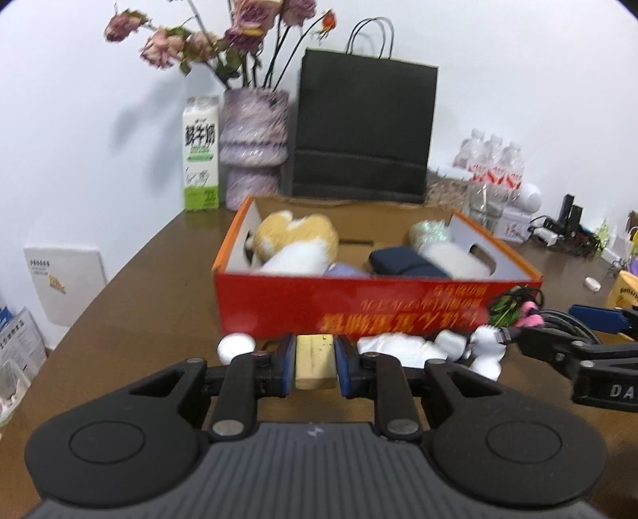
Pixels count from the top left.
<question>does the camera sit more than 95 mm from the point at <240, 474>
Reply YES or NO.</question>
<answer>NO.</answer>
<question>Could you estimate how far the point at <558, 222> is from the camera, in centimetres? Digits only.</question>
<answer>65.8</answer>
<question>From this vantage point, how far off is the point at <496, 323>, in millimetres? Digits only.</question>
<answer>272</answer>
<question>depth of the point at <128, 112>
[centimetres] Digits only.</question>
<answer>54.7</answer>
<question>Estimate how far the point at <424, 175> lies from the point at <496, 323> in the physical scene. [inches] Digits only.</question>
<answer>13.8</answer>
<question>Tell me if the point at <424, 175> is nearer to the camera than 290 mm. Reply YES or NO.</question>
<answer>NO.</answer>
